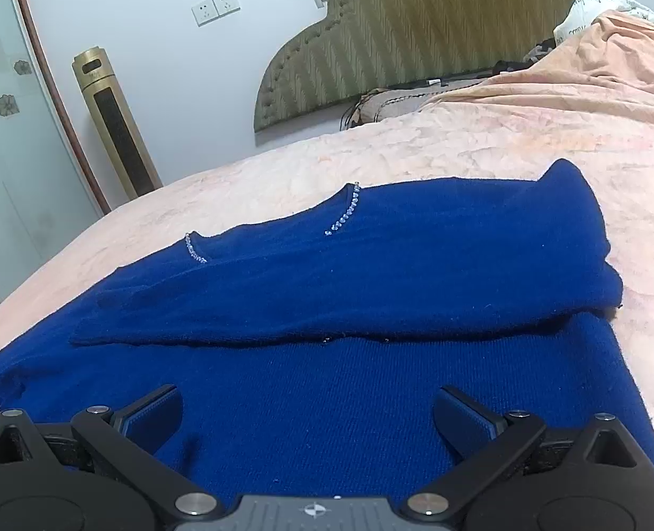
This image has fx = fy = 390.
[request] Can you tell how far pixel 580,224 is from the camera? Answer in a sentence.
[reply] From the lens, pixel 580,224 is about 19.1 centimeters away.
[request] how far away is pixel 584,207 from the sweater at pixel 372,376
Answer in a sentence. Not visible? Then just say "n/a".
[reply] The direct distance between the sweater at pixel 372,376 and pixel 584,207 works out to 16.5 centimeters.
